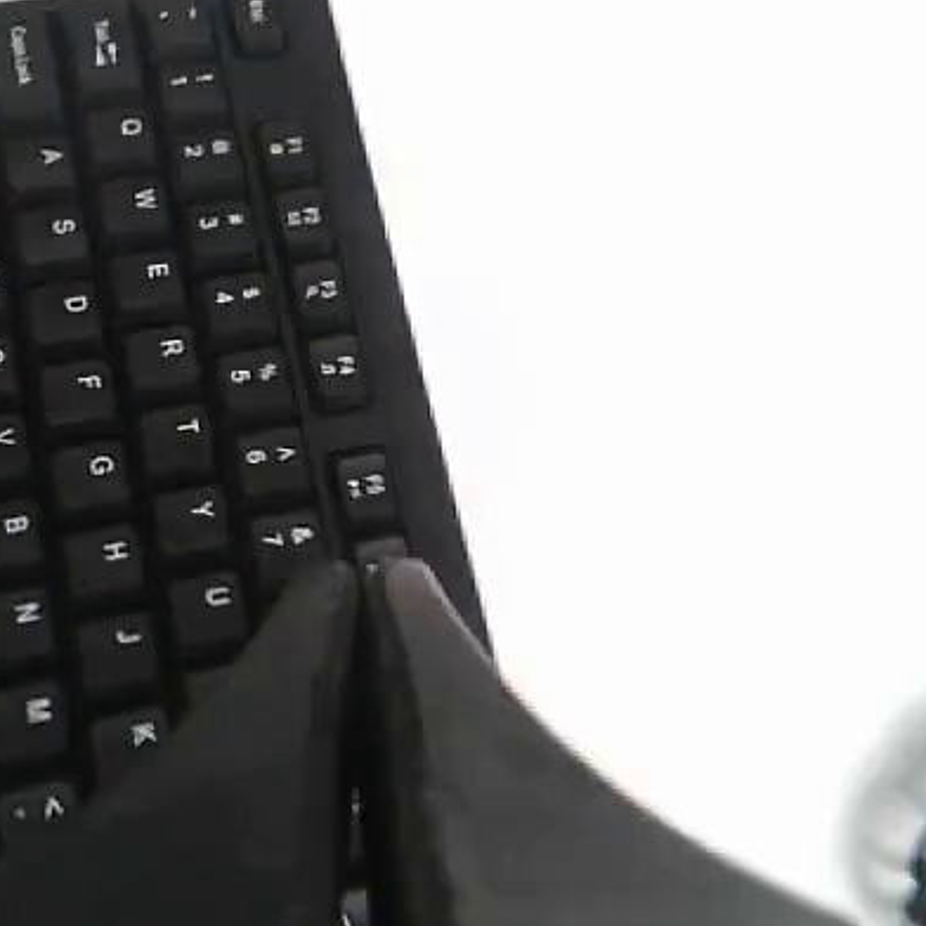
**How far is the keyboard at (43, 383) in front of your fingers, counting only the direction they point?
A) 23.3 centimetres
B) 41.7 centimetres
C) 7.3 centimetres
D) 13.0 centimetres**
D

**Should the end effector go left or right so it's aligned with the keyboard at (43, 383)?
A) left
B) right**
A

